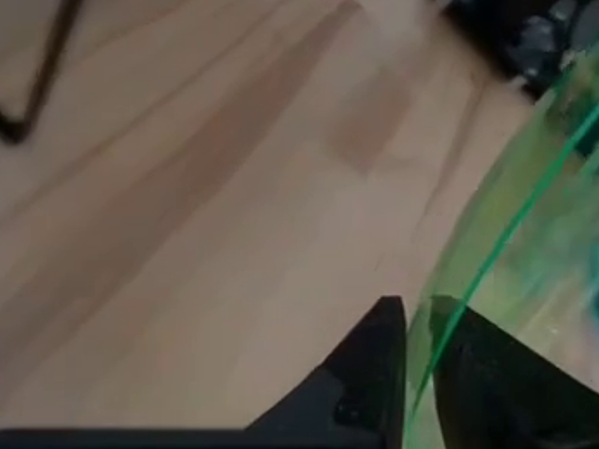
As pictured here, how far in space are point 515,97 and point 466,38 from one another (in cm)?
7.4

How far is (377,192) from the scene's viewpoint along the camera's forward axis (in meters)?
0.36

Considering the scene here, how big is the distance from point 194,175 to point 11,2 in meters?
0.11

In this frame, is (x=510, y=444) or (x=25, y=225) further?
(x=25, y=225)

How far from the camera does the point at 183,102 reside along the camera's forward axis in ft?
1.01

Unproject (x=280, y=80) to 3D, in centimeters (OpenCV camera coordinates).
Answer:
(-1.1, -9.1, 35.7)

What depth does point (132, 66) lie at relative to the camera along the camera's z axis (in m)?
0.30

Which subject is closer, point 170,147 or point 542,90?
point 170,147

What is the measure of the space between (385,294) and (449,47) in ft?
0.92

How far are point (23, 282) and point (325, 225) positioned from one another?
0.15 metres

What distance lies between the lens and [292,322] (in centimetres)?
28.4

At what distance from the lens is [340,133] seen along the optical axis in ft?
1.20

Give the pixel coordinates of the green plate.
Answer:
[577, 190]

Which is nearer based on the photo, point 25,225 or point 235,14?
point 25,225

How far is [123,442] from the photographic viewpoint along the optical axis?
3.6cm

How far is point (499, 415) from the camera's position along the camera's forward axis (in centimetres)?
6.4

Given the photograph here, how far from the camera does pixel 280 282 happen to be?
291 millimetres

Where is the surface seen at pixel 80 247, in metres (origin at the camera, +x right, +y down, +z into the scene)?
(-0.090, 0.010, 0.247)
